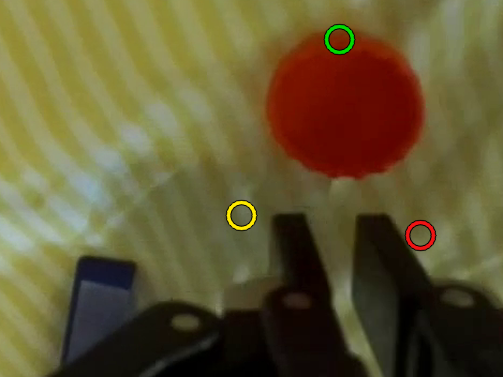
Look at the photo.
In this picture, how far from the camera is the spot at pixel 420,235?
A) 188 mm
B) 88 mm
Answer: A) 188 mm
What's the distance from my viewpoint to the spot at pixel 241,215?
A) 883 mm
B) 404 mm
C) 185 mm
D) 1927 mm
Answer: C) 185 mm
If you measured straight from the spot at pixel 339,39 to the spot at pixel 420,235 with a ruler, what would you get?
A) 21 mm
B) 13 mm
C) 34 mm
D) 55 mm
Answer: D) 55 mm
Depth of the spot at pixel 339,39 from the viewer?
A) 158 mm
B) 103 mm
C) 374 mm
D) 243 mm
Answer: A) 158 mm
